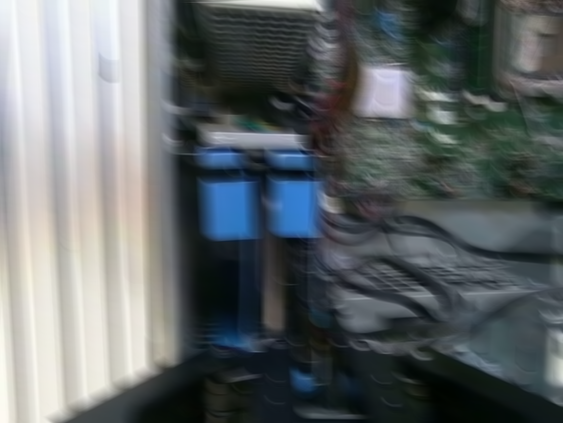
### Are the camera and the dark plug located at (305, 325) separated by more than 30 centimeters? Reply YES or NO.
NO

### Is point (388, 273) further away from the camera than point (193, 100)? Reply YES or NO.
YES

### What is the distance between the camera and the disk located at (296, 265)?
The distance between the camera and the disk located at (296, 265) comes out to 16.7 centimeters.

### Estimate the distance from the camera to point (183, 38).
Relative to the camera, point (183, 38) sits at a depth of 16.2 centimeters.

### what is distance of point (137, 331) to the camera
From the viewpoint of this photo, point (137, 331) is 29.8 centimeters away.

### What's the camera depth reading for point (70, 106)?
In camera coordinates, point (70, 106) has a depth of 28.1 centimeters.

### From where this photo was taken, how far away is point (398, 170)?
The distance between the lens and point (398, 170) is 30.7 centimeters.

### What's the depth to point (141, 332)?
Point (141, 332) is at a depth of 29.9 centimeters.

